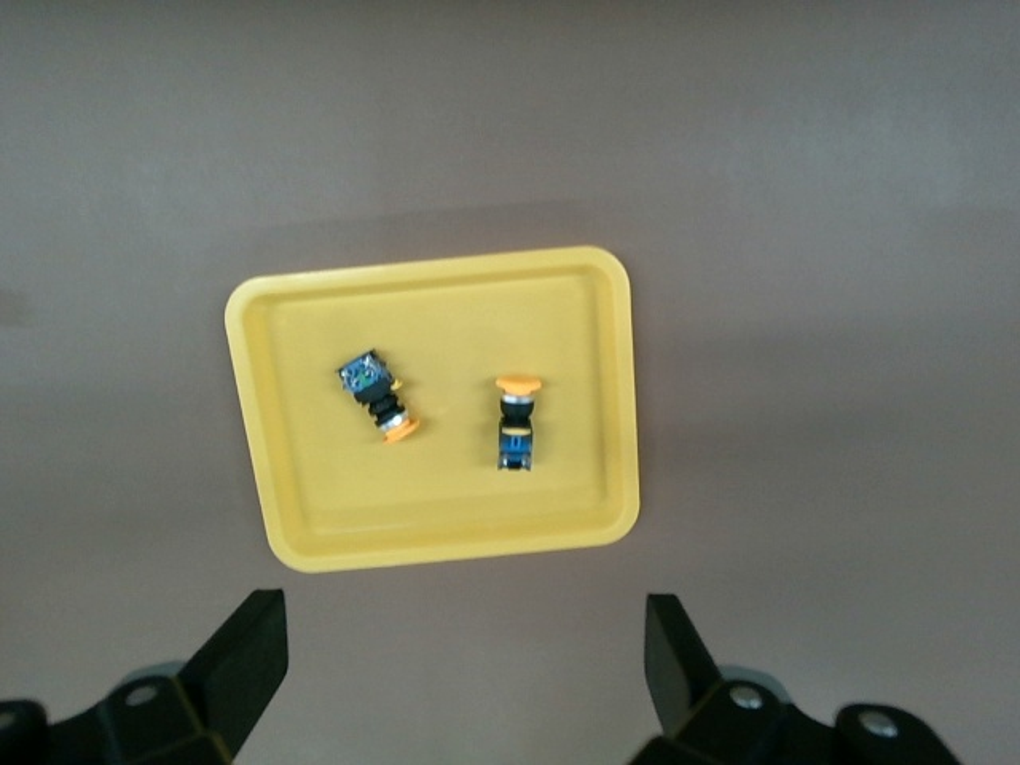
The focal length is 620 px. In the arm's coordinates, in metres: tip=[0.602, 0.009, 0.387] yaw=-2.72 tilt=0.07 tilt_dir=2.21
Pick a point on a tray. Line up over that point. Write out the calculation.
Tray: at (353, 501)
Where the gripper would land: (490, 369)
Offset right in the image ≈ -0.129 m
Offset up in the image ≈ -0.123 m
Image right, in the arm's axes = (cos(yaw), sin(yaw)) = (cos(-2.72), sin(-2.72)) = (-0.912, -0.409)
Image up, in the arm's axes = (-sin(yaw), cos(yaw)) = (0.409, -0.912)
Move = offset right * image right + offset up * image up = -0.129 * (-0.912, -0.409) + (-0.123) * (0.409, -0.912) = (0.067, 0.165) m
Goal = tip + move = (0.602, 0.009) + (0.067, 0.165) = (0.669, 0.174) m
Distance to move = sqrt(0.067^2 + 0.165^2) = 0.178 m
Lined up to begin with (within 0.02 m)? 0.178 >= 0.02, so no
